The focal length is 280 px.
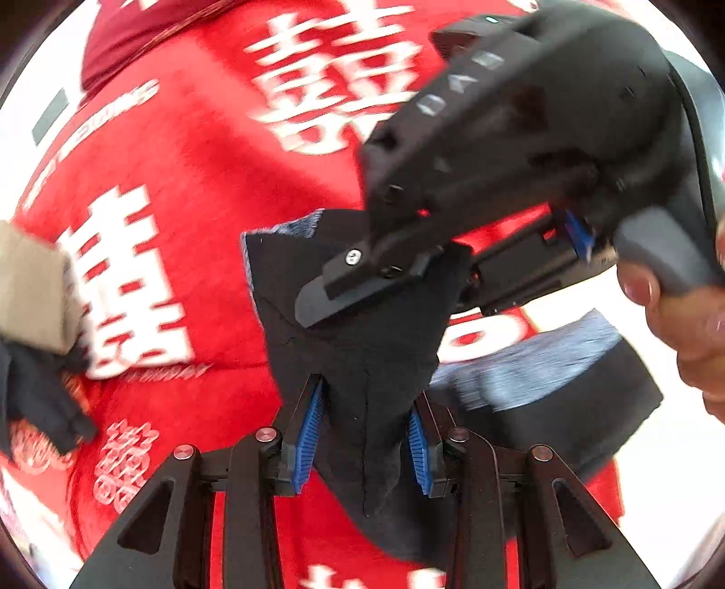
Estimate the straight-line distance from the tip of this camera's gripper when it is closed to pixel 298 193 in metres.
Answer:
0.275

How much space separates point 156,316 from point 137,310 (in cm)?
4.7

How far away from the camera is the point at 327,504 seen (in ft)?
0.784

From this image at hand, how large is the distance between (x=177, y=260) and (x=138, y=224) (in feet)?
0.322

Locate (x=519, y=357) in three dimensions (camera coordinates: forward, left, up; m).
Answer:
(0.284, -0.179, -0.057)

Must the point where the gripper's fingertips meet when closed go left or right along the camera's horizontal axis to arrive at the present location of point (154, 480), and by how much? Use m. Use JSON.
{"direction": "left", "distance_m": 0.058}

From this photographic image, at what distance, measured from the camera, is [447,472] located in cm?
6.7

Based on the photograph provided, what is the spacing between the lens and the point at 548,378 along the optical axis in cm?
24.7

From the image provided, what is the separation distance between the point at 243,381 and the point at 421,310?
39.4 centimetres

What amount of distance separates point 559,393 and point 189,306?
514 millimetres

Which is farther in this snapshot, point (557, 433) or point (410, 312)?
point (557, 433)

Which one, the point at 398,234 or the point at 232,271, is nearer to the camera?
the point at 398,234

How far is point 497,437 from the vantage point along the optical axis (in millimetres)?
235

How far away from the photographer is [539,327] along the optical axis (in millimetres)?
334

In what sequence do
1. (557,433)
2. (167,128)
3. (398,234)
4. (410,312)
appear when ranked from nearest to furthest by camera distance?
(398,234)
(410,312)
(557,433)
(167,128)

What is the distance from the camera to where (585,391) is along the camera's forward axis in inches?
8.69

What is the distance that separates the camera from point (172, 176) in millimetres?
299

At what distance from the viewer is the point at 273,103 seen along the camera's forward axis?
286 mm

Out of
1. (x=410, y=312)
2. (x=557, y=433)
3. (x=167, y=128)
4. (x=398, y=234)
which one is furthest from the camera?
(x=167, y=128)

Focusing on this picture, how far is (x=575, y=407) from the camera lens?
214 mm

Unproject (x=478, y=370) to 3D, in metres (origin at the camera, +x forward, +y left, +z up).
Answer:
(0.294, -0.129, -0.071)

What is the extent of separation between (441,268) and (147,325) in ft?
1.641

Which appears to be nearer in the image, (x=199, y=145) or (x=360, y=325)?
(x=360, y=325)

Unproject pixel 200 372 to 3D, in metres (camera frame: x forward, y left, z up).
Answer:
(0.417, 0.284, -0.113)

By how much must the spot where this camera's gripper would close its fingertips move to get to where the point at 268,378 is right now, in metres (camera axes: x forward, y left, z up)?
(0.273, 0.146, -0.074)

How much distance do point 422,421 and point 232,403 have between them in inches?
14.68

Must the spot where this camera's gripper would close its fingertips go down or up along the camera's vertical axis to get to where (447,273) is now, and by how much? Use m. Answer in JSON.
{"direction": "up", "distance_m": 0.044}
